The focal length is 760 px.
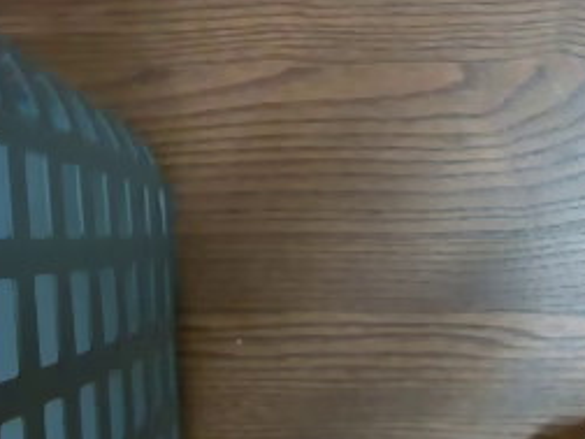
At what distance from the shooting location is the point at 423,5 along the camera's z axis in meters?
0.372

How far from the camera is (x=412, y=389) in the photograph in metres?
0.369

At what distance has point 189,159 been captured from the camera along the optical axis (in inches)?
15.63

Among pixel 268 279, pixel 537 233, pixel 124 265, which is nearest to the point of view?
pixel 124 265

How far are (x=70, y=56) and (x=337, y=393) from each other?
217mm

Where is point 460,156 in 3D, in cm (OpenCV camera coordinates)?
(8.3, -3.1, 36.6)

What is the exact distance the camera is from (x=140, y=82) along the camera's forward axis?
404mm

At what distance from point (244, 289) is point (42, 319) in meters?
0.172

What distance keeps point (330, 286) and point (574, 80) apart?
0.157m

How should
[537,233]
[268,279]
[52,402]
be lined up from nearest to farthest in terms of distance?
[52,402], [537,233], [268,279]

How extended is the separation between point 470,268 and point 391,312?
4.5 cm

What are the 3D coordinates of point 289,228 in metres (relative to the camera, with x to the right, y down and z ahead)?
(0.000, 0.005, 0.385)

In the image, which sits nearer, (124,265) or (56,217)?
(56,217)

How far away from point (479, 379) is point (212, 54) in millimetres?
210

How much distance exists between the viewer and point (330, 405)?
37.9 centimetres

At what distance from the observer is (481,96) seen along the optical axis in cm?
36.4

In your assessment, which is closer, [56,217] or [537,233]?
[56,217]

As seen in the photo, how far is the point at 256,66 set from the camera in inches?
15.36

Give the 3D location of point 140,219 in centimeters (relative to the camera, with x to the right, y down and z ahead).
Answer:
(-5.8, 0.1, 31.6)

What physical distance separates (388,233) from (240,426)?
12.4 cm

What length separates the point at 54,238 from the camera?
9.31 inches

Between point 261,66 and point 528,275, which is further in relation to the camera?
point 261,66

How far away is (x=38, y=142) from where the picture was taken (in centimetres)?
23.3
